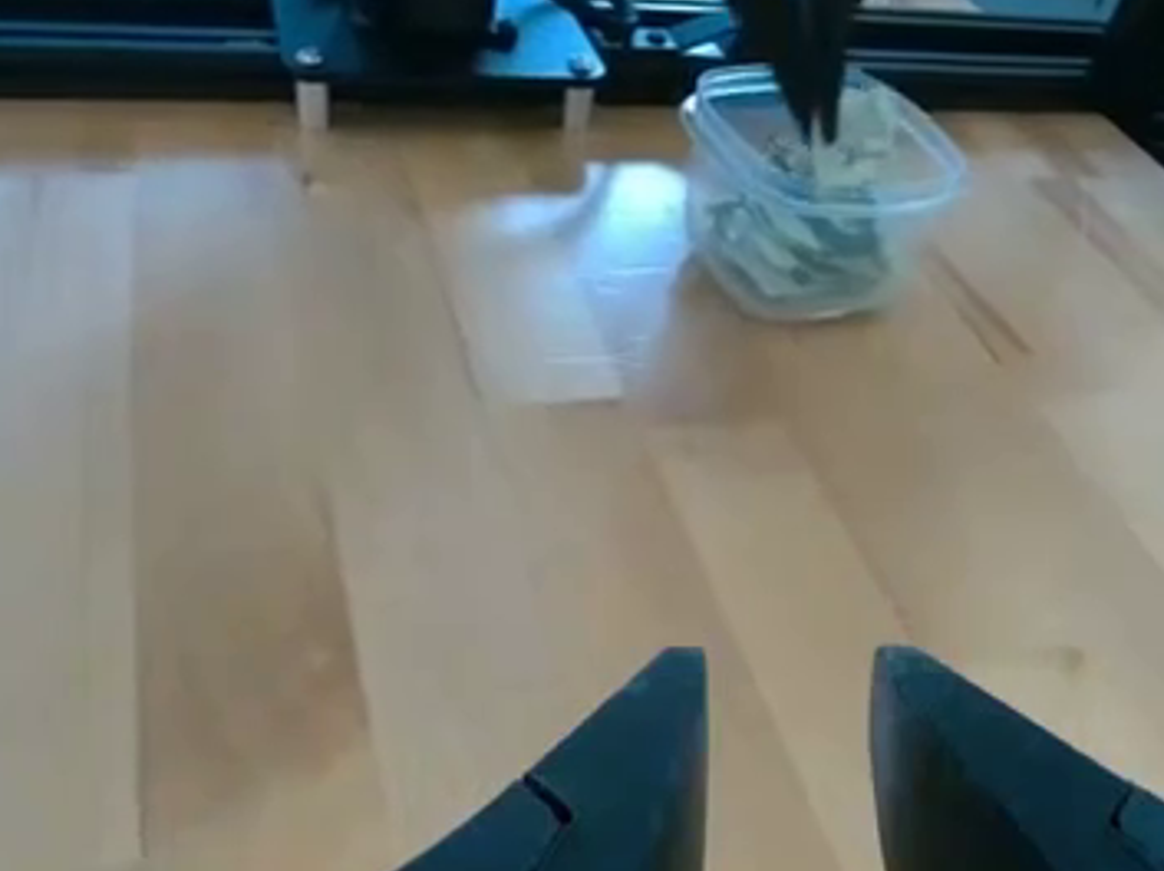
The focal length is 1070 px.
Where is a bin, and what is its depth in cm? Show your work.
Location: (822, 189)
Edge pixels: (687, 191), (957, 191)
Apparent span = 957 - 687 = 270 px
Actual span ≈ 9.1 cm
Depth = focal length × actual span / apparent span = 1070 × 9.1 / 270 = 36.1 cm
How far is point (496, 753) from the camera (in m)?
0.24
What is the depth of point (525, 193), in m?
0.41
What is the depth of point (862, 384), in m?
0.36
